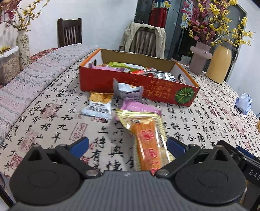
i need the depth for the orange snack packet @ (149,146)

18.4 centimeters

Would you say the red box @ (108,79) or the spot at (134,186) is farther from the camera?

The red box @ (108,79)

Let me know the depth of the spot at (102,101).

26.9 centimeters

